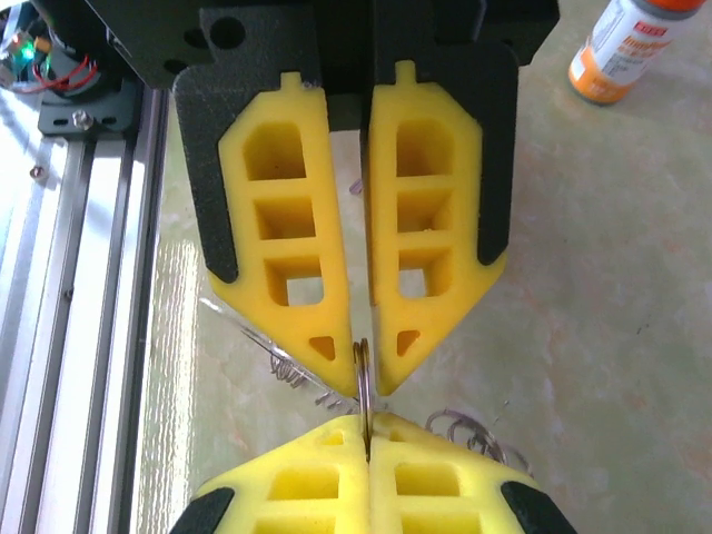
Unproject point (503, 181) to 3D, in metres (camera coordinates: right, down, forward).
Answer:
(0.027, -0.016, 0.082)

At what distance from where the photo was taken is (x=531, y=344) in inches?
11.44

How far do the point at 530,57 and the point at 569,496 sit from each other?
0.257m

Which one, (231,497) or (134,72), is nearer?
(231,497)

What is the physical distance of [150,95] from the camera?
34.6 cm

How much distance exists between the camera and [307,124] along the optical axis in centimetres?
7.7

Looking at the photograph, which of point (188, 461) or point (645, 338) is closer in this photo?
point (188, 461)

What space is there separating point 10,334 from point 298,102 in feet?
0.992

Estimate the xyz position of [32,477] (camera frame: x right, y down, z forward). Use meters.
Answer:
(-0.191, 0.123, 0.252)

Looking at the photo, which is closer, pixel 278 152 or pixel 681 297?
pixel 278 152

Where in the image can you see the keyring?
(364, 384)

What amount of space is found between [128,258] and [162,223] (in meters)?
0.034

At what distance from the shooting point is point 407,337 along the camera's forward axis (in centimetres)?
9.0

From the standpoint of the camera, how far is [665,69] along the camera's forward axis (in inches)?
15.01

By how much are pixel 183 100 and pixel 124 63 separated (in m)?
0.335

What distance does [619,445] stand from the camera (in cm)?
27.1

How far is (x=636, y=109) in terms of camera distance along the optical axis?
0.364 metres

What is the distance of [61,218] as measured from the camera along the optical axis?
0.306 m
